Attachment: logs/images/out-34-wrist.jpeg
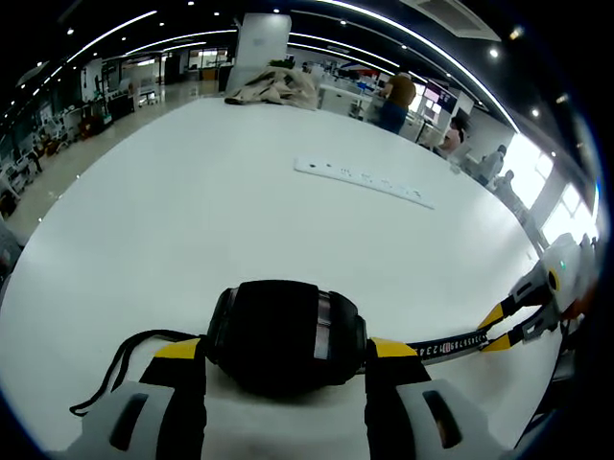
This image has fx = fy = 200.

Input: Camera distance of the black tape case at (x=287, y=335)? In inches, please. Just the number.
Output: 2.7
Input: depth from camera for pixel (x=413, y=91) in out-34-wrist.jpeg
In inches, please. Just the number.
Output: 70.0
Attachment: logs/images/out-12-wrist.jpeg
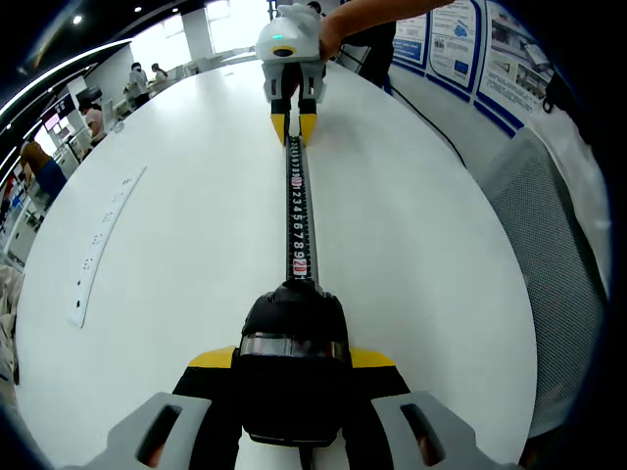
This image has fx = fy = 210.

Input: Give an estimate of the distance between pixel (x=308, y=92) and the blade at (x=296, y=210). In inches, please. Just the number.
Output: 6.9
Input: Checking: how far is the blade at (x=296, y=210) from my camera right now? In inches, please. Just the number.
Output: 7.8
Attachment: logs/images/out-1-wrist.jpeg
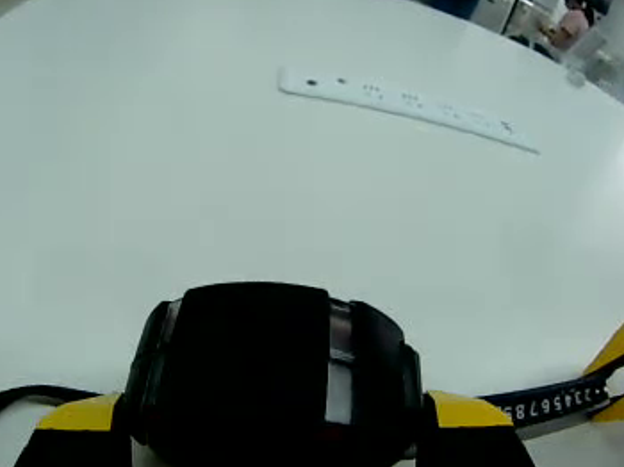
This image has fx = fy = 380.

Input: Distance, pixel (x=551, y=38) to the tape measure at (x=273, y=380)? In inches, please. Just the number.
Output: 123.6
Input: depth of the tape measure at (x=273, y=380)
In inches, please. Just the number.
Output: 2.8
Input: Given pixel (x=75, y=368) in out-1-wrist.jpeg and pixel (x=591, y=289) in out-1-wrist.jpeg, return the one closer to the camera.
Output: pixel (x=75, y=368) in out-1-wrist.jpeg
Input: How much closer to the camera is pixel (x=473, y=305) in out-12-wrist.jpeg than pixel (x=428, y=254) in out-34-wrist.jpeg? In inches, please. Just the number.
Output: 4.0
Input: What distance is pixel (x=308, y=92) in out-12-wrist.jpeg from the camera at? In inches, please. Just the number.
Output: 8.7
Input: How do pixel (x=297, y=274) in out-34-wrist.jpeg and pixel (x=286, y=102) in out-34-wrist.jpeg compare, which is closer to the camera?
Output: pixel (x=297, y=274) in out-34-wrist.jpeg
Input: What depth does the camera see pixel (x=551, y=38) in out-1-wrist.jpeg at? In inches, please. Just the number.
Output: 84.4
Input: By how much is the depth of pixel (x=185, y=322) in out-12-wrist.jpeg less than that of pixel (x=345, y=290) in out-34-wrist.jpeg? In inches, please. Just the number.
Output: 1.4
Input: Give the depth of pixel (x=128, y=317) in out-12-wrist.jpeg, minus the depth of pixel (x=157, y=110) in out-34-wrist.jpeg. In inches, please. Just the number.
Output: -89.0
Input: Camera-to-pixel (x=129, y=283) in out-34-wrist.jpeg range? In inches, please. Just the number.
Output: 5.6
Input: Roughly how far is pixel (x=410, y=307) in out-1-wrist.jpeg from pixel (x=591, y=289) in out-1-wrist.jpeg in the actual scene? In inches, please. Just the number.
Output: 7.0
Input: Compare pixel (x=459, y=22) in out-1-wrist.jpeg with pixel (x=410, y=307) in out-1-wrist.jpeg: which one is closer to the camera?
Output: pixel (x=410, y=307) in out-1-wrist.jpeg
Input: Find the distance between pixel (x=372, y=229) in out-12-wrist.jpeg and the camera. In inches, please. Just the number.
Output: 7.6
